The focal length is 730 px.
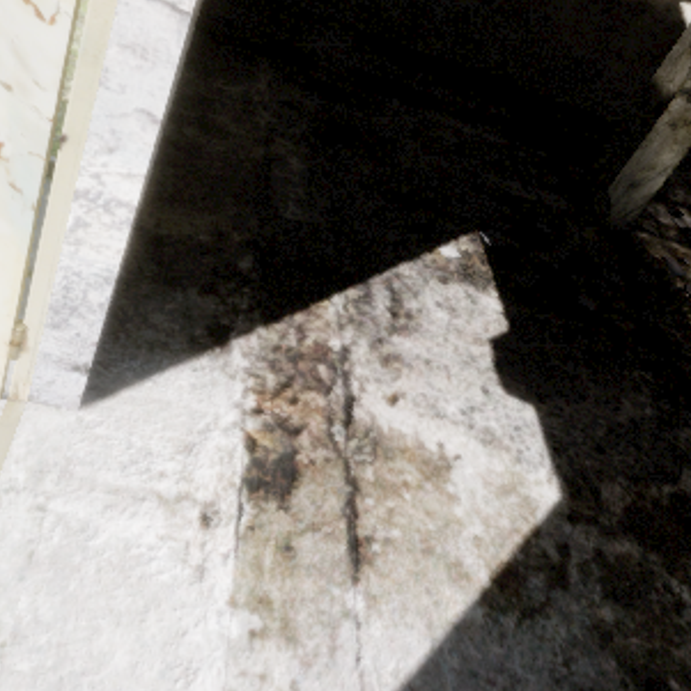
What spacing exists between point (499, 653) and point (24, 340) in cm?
256

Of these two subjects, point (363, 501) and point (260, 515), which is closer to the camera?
point (260, 515)

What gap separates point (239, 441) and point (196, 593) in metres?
0.78

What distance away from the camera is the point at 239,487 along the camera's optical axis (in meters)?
3.70

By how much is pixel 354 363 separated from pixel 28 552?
2047mm

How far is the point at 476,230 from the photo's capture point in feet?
20.2

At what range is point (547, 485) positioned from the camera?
4.50 metres

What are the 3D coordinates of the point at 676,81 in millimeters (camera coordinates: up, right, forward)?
(2298, 2878, 6028)

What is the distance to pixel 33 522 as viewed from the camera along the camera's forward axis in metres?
3.23

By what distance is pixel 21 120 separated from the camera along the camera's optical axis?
2.52 metres

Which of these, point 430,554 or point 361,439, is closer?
point 430,554

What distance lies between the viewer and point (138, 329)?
4083 mm

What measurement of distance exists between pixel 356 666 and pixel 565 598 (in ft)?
4.11

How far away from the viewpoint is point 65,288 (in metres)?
3.05

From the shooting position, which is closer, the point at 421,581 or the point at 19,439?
the point at 19,439

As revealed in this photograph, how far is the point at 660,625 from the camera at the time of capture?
4.15 meters

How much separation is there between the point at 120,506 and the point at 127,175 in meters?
1.52

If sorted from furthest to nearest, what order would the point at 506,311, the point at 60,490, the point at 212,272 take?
the point at 506,311, the point at 212,272, the point at 60,490

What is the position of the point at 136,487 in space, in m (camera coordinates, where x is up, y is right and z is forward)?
(-0.60, -0.94, 3.50)

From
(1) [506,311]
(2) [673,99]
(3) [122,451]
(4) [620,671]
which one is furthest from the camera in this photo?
(2) [673,99]

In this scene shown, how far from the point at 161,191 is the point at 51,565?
2608 mm

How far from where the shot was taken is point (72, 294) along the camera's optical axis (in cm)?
308

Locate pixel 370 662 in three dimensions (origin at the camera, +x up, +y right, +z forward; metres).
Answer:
(-1.29, 0.11, 3.42)
